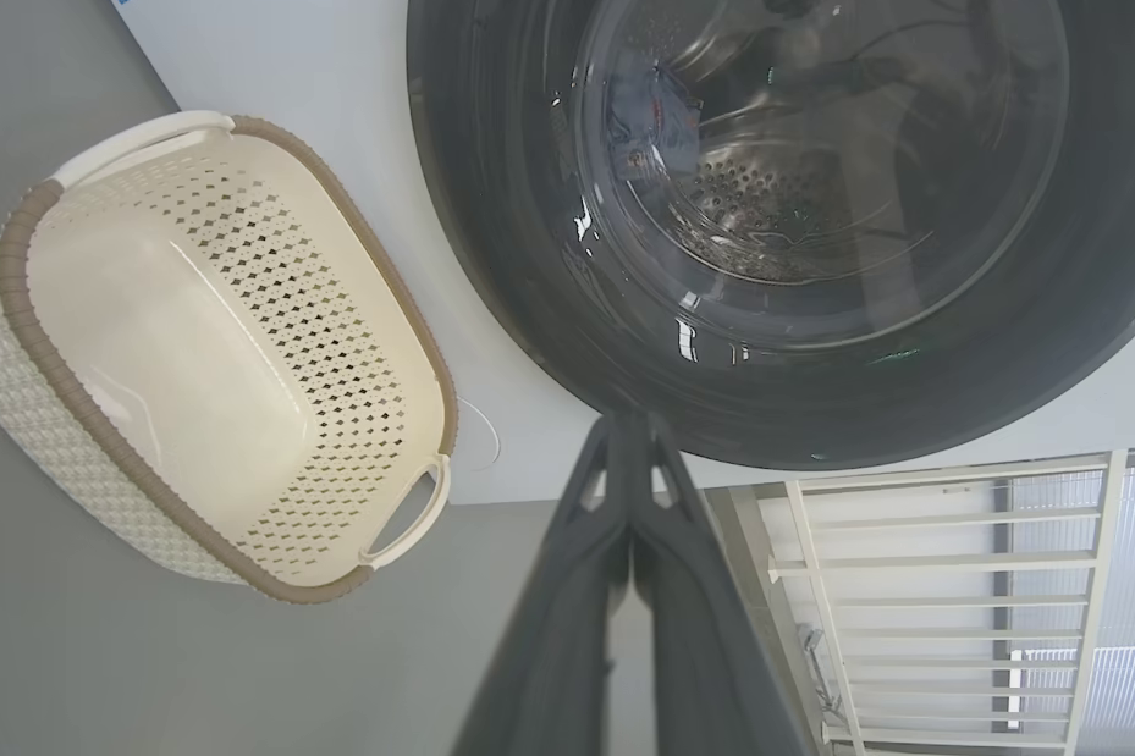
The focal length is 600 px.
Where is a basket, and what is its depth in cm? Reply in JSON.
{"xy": [192, 352], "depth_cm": 43.3}
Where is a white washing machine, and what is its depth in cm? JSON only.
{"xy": [904, 181], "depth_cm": 37.1}
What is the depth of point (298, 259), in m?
0.45
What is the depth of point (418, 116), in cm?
36.2
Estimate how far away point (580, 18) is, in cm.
34.5
